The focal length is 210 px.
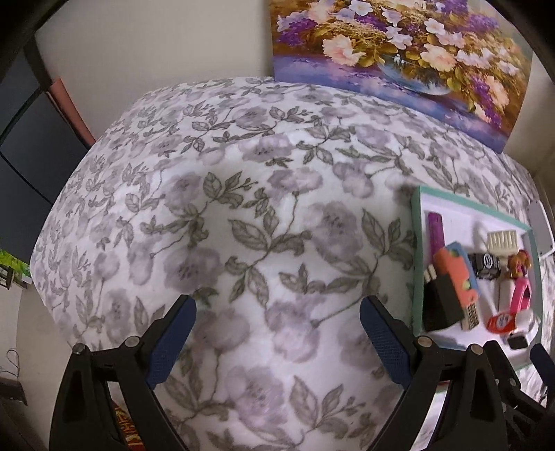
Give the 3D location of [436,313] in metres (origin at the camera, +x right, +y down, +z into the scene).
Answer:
(0.149, 0.070, 0.149)

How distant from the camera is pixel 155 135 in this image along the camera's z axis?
1.177 feet

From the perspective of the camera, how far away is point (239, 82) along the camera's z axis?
0.416 meters

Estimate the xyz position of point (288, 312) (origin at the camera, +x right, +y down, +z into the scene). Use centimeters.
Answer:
(1.1, 7.2, 19.8)

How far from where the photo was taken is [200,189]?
0.273 m

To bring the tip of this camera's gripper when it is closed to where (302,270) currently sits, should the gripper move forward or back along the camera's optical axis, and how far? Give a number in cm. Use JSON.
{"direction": "forward", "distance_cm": 8.4}

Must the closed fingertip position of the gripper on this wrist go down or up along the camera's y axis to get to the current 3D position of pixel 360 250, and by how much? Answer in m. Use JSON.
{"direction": "up", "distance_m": 0.022}

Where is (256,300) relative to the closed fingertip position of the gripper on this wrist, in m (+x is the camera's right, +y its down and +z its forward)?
(-0.019, 0.027, 0.075)

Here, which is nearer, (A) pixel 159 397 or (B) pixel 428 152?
(A) pixel 159 397

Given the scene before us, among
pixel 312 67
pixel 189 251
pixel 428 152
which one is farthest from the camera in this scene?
pixel 312 67

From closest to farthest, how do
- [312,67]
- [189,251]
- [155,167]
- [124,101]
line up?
[189,251] < [155,167] < [312,67] < [124,101]

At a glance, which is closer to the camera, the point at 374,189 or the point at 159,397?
the point at 159,397

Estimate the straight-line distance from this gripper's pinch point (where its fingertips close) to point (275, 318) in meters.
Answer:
0.078

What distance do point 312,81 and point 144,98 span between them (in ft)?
1.802

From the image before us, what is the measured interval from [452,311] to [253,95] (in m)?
0.488

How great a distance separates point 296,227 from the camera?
0.235 m

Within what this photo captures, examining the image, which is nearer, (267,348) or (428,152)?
(267,348)

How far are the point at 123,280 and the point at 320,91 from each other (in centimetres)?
48.3

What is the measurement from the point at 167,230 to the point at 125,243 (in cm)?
7.6

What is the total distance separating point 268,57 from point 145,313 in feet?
1.924

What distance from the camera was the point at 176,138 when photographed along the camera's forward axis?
33.7cm

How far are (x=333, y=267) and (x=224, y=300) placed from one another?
0.381 feet

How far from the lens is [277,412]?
0.154m

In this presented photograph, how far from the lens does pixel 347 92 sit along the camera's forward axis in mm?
353

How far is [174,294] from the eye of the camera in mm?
215

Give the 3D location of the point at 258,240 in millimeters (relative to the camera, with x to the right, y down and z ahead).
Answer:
(-20, 2, 233)

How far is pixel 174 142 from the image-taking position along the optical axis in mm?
333
